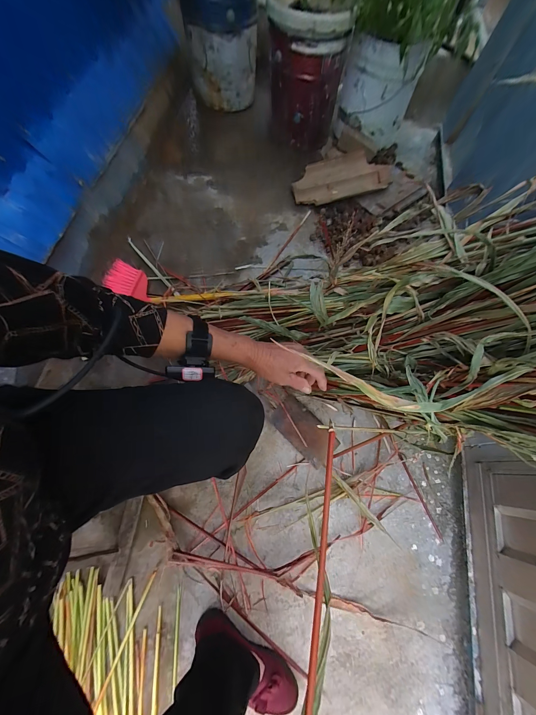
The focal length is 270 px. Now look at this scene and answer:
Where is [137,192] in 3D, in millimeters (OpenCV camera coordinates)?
(-432, -548, 972)

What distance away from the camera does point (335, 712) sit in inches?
21.01

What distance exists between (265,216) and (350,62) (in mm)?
766

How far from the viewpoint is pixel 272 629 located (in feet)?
1.945

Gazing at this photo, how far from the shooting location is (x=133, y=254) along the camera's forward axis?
0.939 metres

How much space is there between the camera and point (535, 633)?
0.433 metres

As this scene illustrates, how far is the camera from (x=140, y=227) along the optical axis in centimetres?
97.9

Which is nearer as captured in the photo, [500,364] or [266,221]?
[500,364]

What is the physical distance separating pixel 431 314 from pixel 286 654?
2.577ft

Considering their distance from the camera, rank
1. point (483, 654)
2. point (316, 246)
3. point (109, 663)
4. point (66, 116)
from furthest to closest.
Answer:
point (316, 246) → point (66, 116) → point (109, 663) → point (483, 654)

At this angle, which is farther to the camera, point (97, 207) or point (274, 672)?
point (97, 207)

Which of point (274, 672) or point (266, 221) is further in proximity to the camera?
point (266, 221)

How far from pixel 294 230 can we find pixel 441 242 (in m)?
0.686

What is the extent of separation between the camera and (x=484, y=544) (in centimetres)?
54.6

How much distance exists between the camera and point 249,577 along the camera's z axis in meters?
0.626

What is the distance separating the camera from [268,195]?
1.178 meters

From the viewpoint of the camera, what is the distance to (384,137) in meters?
1.291

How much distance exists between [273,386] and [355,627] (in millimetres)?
598

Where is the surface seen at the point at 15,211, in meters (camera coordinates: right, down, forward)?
(-0.601, -0.348, 0.711)

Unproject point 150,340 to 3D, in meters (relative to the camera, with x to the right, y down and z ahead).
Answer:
(-0.152, -0.021, 0.370)

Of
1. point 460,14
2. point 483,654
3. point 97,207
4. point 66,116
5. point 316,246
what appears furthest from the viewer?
point 460,14

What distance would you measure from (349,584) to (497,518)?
36.5 centimetres

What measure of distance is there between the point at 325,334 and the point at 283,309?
0.125 m
